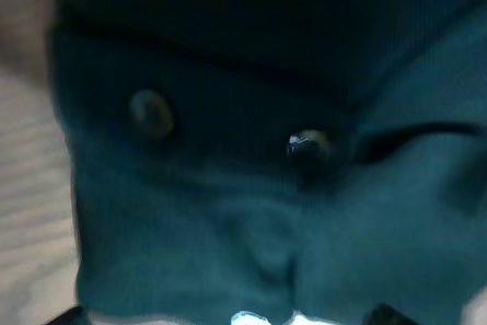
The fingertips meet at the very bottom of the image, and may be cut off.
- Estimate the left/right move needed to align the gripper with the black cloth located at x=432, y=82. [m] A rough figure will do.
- Right by 0.07 metres
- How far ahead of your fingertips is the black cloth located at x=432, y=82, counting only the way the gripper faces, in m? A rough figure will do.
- 0.06 metres
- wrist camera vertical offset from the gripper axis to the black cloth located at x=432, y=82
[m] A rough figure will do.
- Up by 0.05 metres
